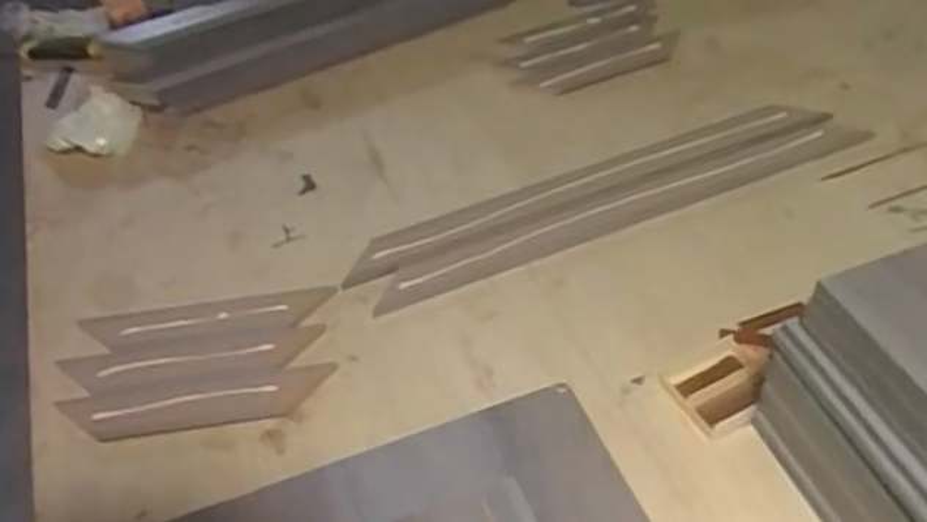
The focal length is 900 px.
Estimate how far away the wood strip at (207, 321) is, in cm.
77.0
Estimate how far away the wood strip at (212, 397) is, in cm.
70.5
